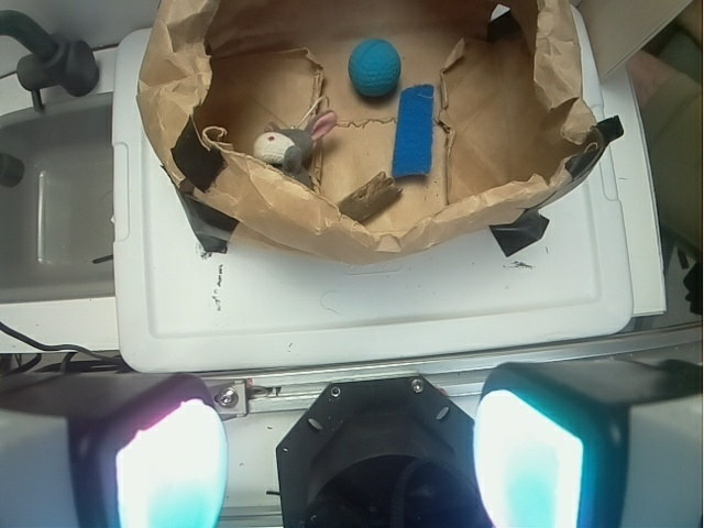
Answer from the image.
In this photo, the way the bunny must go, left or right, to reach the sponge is right.
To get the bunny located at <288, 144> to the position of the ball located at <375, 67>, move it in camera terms 6.1 cm to the right, 6.6 cm up and 2.1 cm forward.
